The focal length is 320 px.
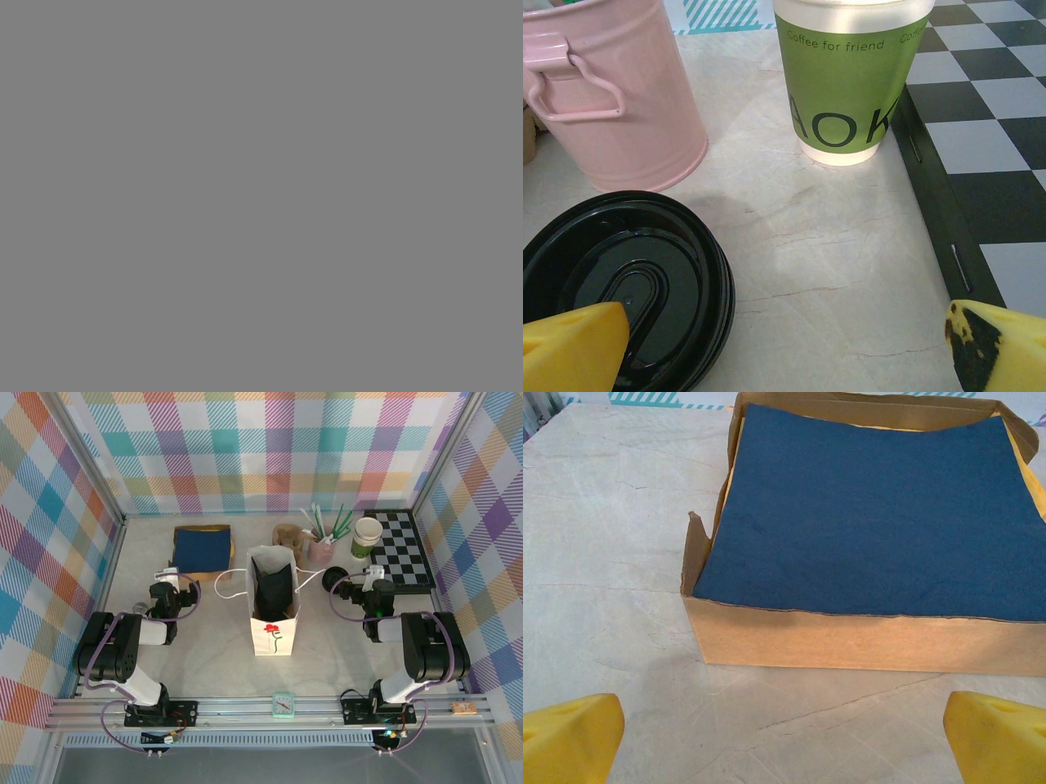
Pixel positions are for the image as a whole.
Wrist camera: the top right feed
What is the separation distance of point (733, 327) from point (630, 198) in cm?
7.8

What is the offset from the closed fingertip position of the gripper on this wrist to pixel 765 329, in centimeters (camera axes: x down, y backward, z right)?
(2.9, -6.2, -0.9)

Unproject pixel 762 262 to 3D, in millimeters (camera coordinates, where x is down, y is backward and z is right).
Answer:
(36, -179, -10)

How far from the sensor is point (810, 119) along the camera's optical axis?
0.196m

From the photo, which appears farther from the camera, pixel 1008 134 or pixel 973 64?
pixel 973 64

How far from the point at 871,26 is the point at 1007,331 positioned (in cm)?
12.6

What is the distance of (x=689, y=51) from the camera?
34.6 centimetres

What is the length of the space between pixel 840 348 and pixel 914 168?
115 millimetres

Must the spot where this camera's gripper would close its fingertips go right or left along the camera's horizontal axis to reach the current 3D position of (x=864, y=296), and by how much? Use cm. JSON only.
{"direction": "right", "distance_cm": 4.1}

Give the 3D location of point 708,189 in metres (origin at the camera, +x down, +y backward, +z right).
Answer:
(-0.005, -0.216, -0.048)

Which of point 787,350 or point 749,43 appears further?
point 749,43

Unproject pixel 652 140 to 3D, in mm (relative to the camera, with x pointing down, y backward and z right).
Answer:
(-33, -189, -76)

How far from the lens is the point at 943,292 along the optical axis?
16.1 cm

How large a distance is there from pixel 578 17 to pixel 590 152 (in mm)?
77

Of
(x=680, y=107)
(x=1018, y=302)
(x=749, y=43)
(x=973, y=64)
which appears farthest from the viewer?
(x=749, y=43)

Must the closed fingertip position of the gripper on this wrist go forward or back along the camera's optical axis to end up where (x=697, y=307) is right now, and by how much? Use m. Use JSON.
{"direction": "forward", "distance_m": 0.042}

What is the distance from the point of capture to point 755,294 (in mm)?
167

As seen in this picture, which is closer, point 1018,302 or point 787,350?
point 1018,302

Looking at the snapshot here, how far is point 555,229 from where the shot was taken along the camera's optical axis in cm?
13.8

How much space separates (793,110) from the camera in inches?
8.14

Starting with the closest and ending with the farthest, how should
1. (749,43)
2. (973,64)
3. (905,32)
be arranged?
(905,32)
(973,64)
(749,43)

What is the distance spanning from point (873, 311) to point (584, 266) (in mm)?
140

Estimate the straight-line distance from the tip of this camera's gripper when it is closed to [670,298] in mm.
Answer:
70

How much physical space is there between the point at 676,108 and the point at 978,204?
17.0 centimetres

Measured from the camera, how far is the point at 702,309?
0.397 feet

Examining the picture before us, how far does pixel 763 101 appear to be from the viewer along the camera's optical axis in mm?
276

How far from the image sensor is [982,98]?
0.193 metres
